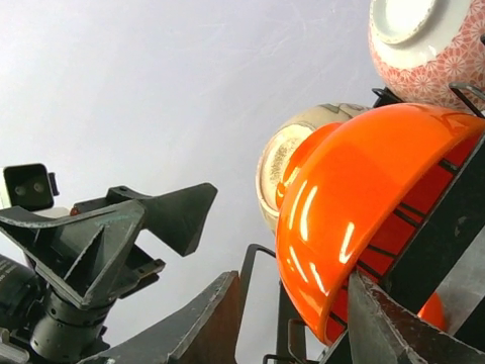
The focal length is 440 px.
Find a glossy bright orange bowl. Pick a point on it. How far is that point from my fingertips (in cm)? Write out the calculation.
Where the fingertips would meet: pixel (292, 279), depth: about 15.0 cm
Glossy bright orange bowl: pixel (375, 165), depth: about 14.3 cm
Forward = object depth - fingertip depth = 14.3 - 15.0 = -0.7 cm
Right of the fingertips: about 2.7 cm
Down from the fingertips: about -3.8 cm
Straight-line distance = sqrt(forward^2 + right^2 + down^2) = sqrt((-0.7)^2 + 2.7^2 + (-3.8)^2) = 4.7 cm
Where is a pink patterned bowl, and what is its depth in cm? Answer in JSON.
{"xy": [431, 20], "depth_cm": 22.7}
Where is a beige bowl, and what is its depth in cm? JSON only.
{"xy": [279, 143], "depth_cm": 27.8}
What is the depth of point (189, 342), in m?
0.085
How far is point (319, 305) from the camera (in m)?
0.148
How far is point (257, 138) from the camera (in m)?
0.742
